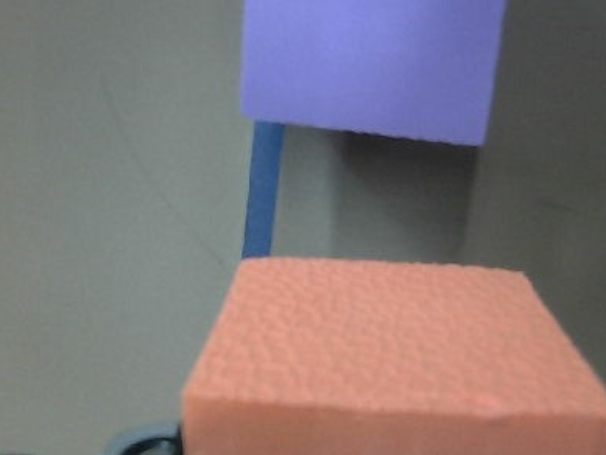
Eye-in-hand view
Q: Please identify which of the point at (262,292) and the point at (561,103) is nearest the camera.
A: point at (262,292)
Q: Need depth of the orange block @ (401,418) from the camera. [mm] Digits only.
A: 100
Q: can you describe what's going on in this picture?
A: a textured orange block fills the lower part of the view, with a purple block further up near the top edge. a blue strip runs between them on a plain grey surface. there's also a dark round thing with a greyish rim partly visible at the bottom left.
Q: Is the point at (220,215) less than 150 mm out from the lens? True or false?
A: false
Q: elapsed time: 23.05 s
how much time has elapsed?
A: 23.05 s
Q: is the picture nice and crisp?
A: no, it's a bit soft and grainy
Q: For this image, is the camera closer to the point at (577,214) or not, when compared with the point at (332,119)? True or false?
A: false
